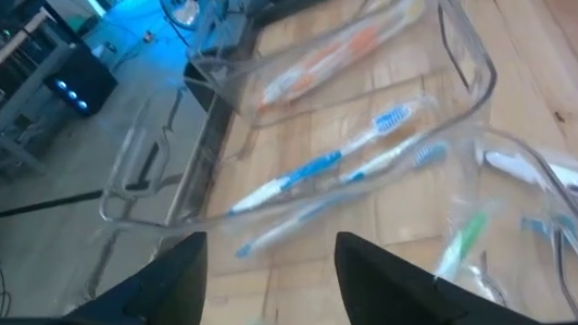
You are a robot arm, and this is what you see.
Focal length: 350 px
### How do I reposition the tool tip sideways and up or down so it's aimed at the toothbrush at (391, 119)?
Just 4.4 inches right and 0.3 inches up.

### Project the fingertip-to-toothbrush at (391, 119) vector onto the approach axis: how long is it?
About 7.9 inches, forward only.

